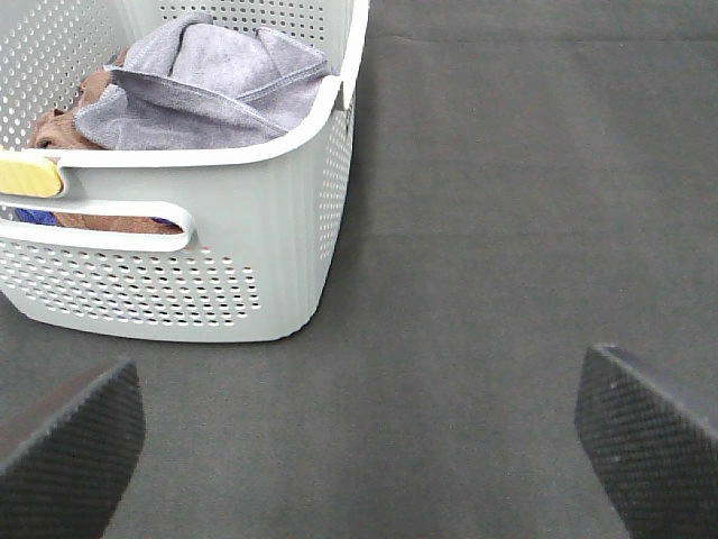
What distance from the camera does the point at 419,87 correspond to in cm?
61.9

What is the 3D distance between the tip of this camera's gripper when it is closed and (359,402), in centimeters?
27.2

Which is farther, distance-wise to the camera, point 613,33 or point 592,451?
point 613,33

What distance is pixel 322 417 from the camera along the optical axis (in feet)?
1.23

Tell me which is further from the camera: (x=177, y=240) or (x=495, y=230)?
(x=495, y=230)

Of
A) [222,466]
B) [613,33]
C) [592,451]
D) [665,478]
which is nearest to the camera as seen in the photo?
[665,478]

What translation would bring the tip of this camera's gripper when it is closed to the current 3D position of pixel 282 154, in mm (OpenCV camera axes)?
(-34, -73, 133)

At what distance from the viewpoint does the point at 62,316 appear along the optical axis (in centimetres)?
38.9

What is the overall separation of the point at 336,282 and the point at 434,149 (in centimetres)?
18.8

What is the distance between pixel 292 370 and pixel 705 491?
33.4 centimetres

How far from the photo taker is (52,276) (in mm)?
344

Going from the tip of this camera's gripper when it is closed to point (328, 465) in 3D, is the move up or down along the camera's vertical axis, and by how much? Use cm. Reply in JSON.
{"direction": "down", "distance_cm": 10.9}

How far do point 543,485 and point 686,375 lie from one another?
0.14m

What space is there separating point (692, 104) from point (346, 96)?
0.46 meters

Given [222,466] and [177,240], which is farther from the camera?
[222,466]

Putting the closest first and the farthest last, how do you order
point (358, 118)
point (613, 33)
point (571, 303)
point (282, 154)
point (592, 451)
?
point (592, 451), point (282, 154), point (571, 303), point (358, 118), point (613, 33)

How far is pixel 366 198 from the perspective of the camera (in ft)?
1.66

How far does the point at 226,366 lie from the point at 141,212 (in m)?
0.16

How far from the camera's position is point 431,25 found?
2.310 ft

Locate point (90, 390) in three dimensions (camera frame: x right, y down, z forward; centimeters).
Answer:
(-4.7, 2.6, 9.9)

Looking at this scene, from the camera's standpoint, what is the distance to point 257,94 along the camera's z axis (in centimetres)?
46.2

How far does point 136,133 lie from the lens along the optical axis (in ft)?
1.47

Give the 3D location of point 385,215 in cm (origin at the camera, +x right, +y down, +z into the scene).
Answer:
(2.5, -2.7, 49.4)

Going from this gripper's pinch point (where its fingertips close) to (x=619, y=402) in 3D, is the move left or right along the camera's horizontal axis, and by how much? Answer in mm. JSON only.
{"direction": "right", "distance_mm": 49}

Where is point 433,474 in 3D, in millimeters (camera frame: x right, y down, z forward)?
(49, 145, 352)

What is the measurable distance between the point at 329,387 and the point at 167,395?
0.11m

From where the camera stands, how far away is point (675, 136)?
565 millimetres
